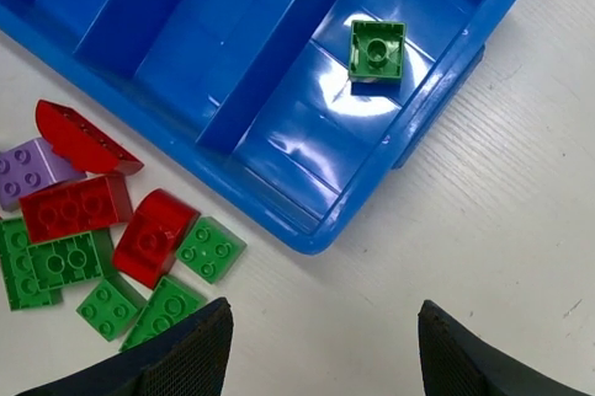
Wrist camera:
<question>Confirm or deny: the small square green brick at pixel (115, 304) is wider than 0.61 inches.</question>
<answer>yes</answer>
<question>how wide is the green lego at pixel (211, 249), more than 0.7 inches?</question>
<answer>yes</answer>
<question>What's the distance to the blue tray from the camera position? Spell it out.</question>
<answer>twelve inches</answer>
